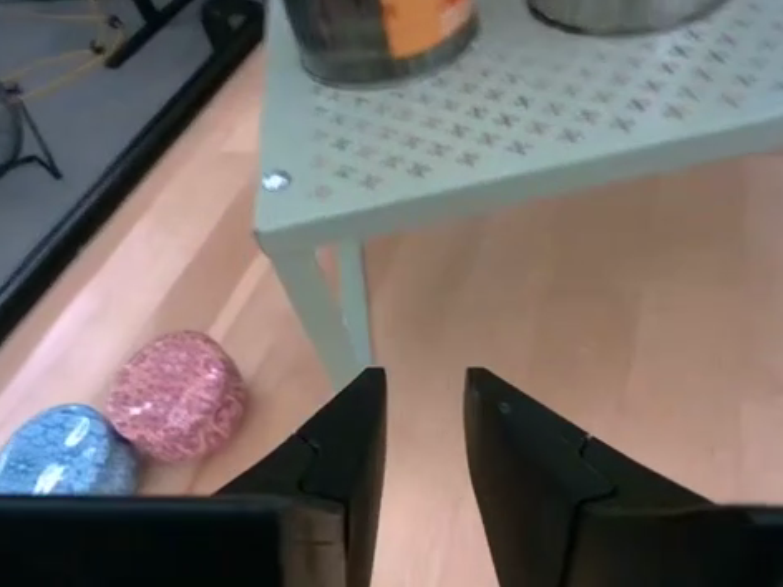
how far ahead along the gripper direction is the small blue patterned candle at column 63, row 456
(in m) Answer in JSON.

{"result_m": 0.113}

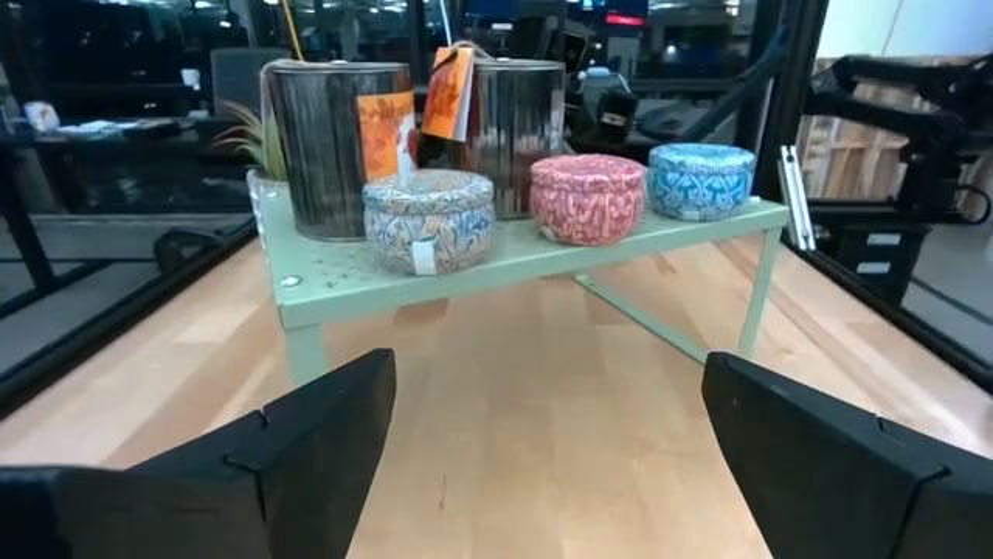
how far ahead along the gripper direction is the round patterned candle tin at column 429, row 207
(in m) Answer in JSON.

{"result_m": 0.116}

